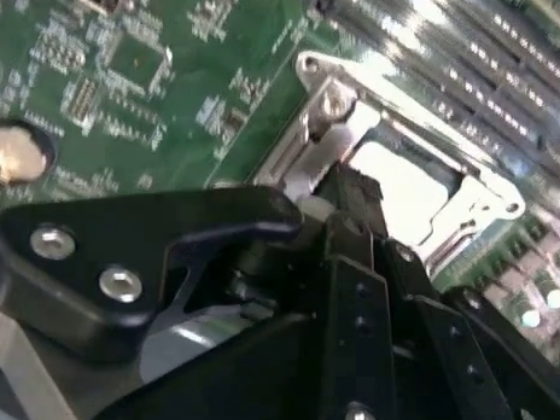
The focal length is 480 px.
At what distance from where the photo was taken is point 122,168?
0.18 metres

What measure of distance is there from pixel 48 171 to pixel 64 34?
1.99 inches

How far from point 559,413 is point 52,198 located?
0.17m

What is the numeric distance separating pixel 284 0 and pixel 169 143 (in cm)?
6.2

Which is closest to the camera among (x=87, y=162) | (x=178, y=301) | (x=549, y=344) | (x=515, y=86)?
(x=178, y=301)

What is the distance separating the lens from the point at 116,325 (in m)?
0.07

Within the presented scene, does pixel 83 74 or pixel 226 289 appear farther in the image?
pixel 83 74

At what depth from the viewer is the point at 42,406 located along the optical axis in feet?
0.23

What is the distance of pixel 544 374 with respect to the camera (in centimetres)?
9.8

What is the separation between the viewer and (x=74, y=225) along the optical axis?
8.1cm

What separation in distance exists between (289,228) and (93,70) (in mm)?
92

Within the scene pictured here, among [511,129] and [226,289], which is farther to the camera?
[511,129]

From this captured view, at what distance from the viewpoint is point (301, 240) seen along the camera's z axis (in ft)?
0.38

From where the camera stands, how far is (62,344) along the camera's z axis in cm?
7.2

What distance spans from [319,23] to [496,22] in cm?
5.4

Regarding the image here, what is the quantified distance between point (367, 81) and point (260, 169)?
0.155ft

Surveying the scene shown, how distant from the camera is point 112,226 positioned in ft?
0.28

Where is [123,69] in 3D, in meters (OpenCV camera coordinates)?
(-0.050, -0.045, 0.157)

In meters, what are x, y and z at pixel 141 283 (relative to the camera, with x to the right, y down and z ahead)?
(-0.022, 0.011, 0.076)

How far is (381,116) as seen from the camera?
0.519 ft

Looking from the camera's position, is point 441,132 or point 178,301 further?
point 441,132

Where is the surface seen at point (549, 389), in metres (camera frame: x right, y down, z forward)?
(0.056, 0.037, 0.093)

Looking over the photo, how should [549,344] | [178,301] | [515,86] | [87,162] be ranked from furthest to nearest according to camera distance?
[549,344]
[87,162]
[515,86]
[178,301]
